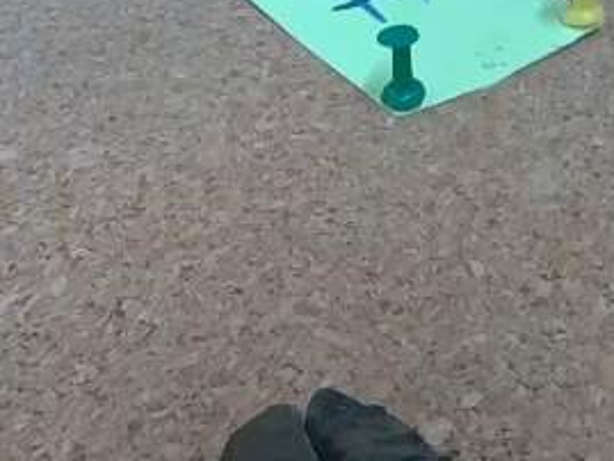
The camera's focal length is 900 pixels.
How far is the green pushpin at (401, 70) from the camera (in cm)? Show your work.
Real size ≈ 1.4 cm
Edge pixels: (398, 25), (404, 109)
Size in pixels = sqrt((404 - 398)^2 + (109 - 25)^2) = 84 px
Distance = focal length * real size / size in pixels = 900 * 1.4 / 84 = 15.0 cm
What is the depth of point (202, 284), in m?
0.13
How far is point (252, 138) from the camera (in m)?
0.15
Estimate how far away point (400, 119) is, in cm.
15.3
